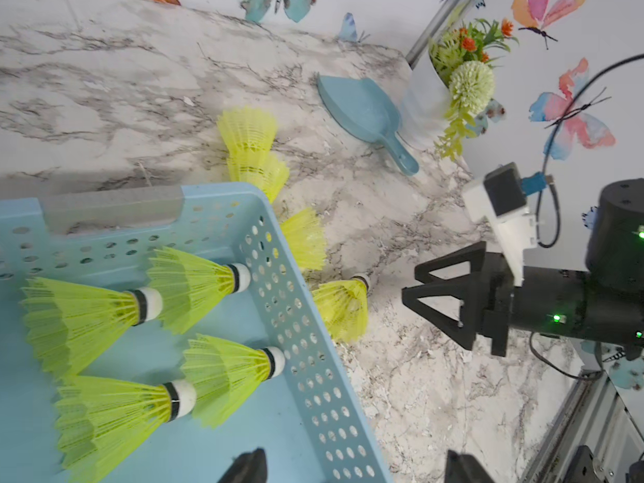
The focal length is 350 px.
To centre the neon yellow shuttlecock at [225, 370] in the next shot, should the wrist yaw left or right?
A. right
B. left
B
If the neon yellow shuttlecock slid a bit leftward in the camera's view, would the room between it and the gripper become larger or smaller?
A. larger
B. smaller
A
